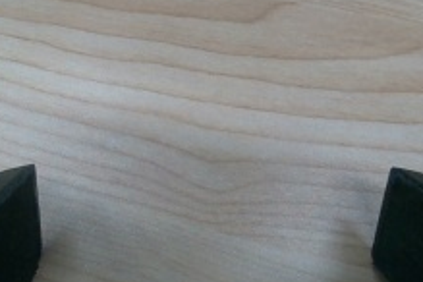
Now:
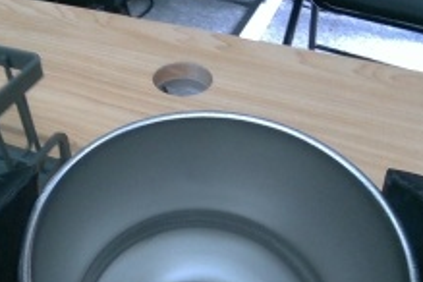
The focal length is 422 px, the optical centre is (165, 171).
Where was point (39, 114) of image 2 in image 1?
out of view
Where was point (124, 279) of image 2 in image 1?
out of view
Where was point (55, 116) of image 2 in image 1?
out of view
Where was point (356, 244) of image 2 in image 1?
out of view
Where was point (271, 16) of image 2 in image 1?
out of view
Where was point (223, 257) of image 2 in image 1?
out of view
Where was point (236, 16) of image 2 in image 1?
out of view
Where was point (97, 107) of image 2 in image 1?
out of view
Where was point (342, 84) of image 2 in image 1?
out of view
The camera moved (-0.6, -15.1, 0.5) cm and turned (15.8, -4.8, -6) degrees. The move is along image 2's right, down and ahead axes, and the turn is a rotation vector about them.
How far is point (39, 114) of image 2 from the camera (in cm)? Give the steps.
Same point in image 1: out of view, so can't triangulate
Depth ~ 32.1 cm
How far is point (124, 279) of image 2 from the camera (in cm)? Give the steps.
Same point in image 1: out of view, so can't triangulate
Depth ~ 11.3 cm
